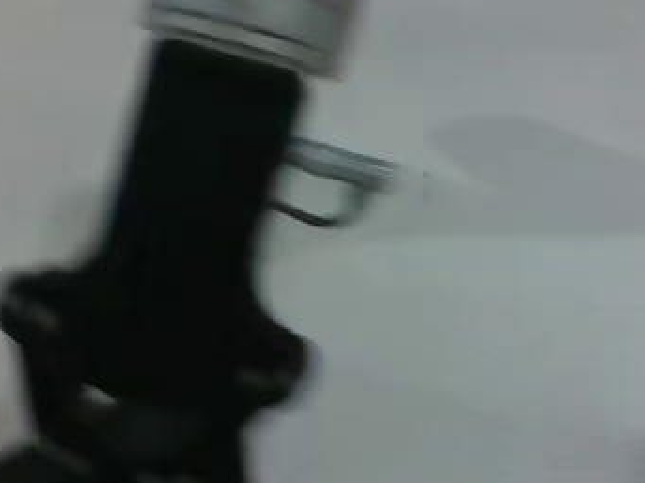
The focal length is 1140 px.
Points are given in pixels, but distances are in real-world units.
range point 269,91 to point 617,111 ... 413 millimeters
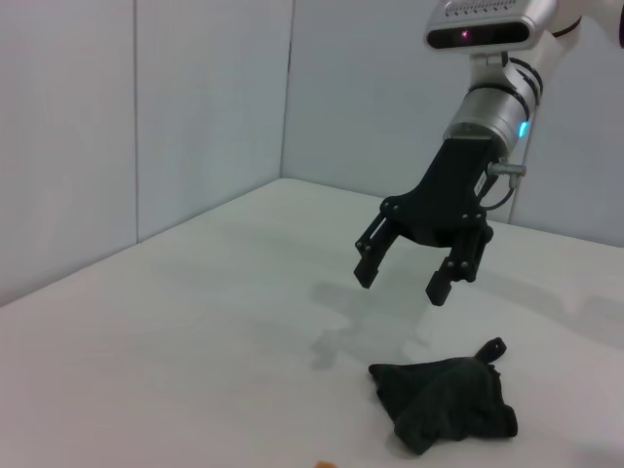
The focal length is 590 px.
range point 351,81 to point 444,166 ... 493 millimeters
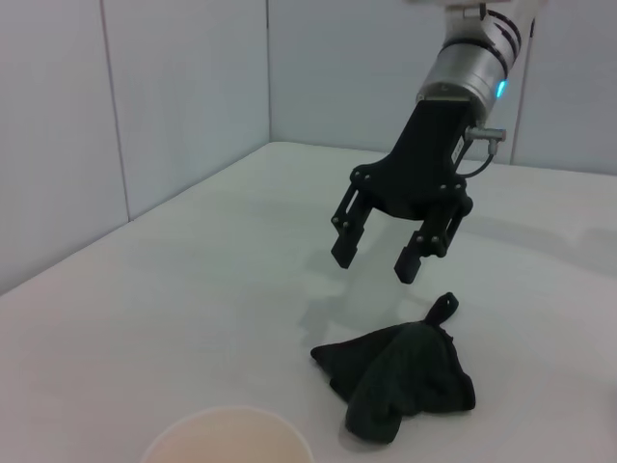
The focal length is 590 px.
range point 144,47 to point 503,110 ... 506 millimeters
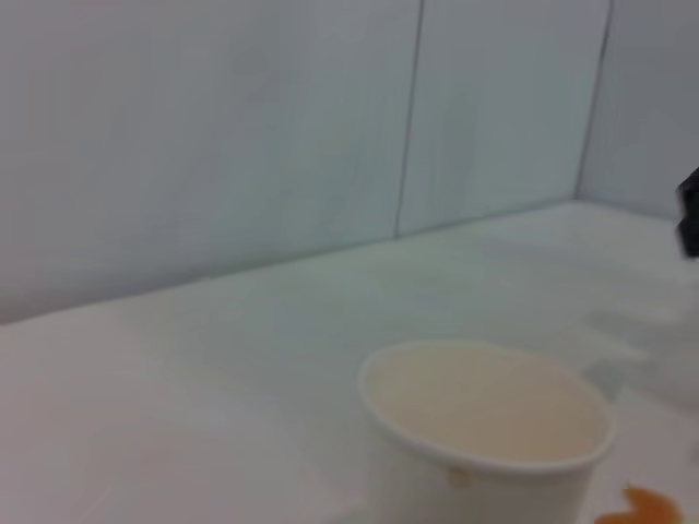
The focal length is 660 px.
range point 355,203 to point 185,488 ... 378 millimeters
